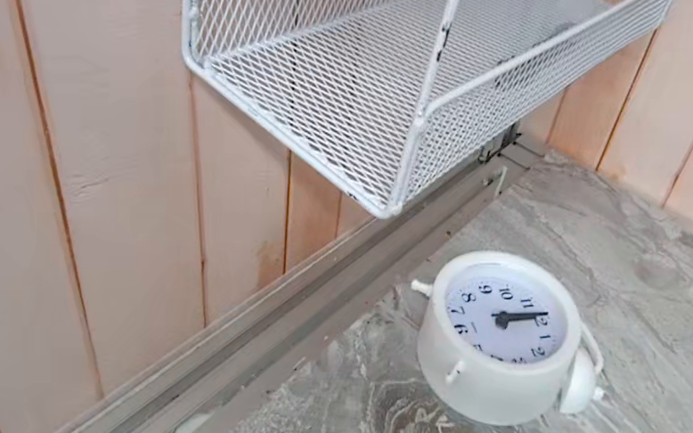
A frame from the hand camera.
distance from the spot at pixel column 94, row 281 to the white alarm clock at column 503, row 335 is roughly 0.210 meters
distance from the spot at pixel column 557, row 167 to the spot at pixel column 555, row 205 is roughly 0.052 meters
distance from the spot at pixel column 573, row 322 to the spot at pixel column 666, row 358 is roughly 0.094 meters
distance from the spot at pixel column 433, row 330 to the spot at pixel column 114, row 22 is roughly 0.199 meters
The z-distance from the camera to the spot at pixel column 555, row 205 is 0.468 meters.
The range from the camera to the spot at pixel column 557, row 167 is 0.507 meters.
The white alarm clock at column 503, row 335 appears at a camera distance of 0.314 meters.
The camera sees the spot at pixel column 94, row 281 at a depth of 0.321 meters.
